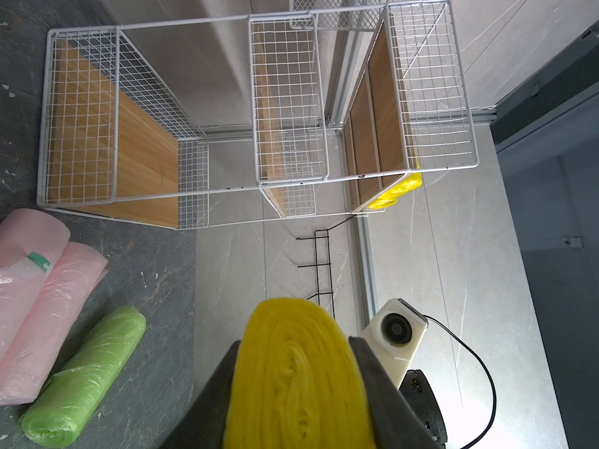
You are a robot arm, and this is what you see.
the point at column 108, row 108 z distance from camera (mm):
358
the point at column 116, row 305 z distance from camera (mm):
377
the point at column 178, row 263 z distance from camera (mm):
576
the point at column 200, row 94 z distance from camera (mm):
618
